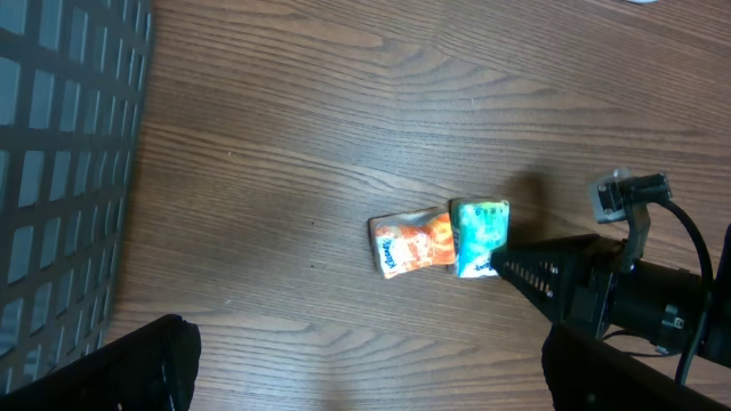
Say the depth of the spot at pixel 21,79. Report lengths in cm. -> It's roughly 15.3 centimetres from the lens.
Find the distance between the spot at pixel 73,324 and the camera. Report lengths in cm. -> Maybe 24.7 centimetres.
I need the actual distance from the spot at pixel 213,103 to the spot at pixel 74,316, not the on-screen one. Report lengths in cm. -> The distance is about 19.6 centimetres.
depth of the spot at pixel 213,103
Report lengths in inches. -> 13.0 inches or so.
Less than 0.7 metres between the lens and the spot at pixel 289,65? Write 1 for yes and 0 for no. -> 1
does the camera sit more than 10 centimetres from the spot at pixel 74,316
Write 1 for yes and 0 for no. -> 1
